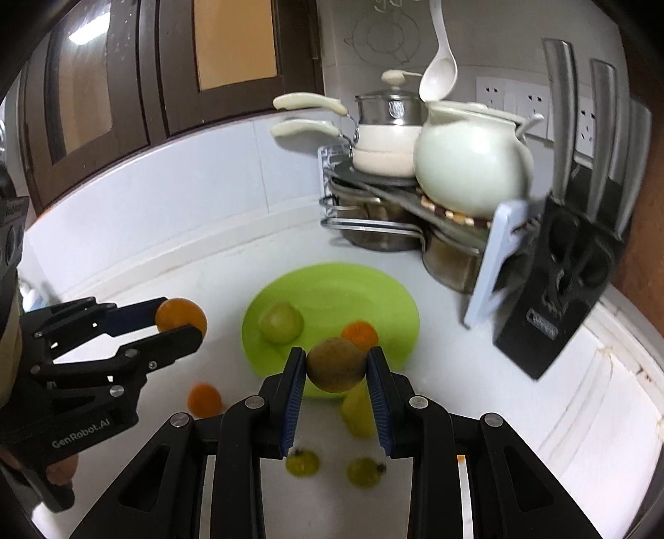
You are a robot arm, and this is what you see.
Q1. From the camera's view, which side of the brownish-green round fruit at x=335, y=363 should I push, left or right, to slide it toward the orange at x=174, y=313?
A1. right

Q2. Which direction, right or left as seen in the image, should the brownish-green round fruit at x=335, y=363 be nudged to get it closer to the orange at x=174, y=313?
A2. left

